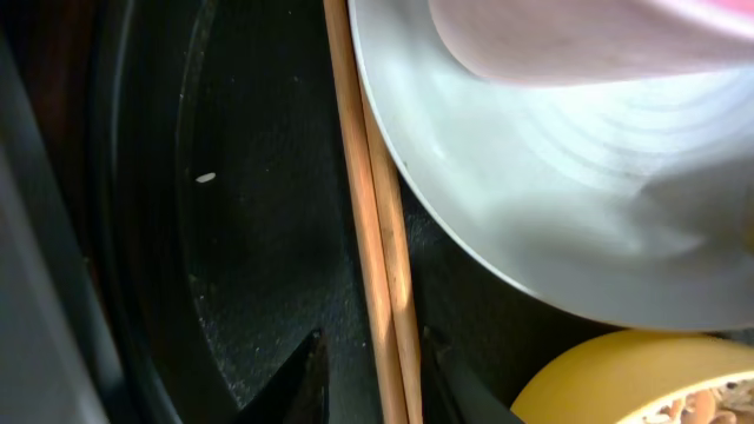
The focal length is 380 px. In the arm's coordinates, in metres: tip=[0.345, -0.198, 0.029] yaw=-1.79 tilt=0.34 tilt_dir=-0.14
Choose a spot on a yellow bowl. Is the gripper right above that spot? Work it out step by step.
Yellow bowl: at (608, 383)
Spot straight below the gripper: (377, 311)
Error right in the image ≈ 0.061 m
Error up in the image ≈ -0.010 m
Image right, in the arm's axes = (cos(yaw), sin(yaw)) = (cos(-1.79), sin(-1.79)) = (-0.217, -0.976)
Image up, in the arm's axes = (-sin(yaw), cos(yaw)) = (0.976, -0.217)
Move = error right × image right + error up × image up = 0.061 × (-0.217, -0.976) + (-0.010) × (0.976, -0.217) = (-0.023, -0.057) m
Target = tip + move = (0.345, -0.198) + (-0.023, -0.057) = (0.322, -0.255) m
Length of the move = √((-0.023)² + (-0.057)²) = 0.061 m
Lined up (within 0.02 m)? 0.061 ≥ 0.02, so no
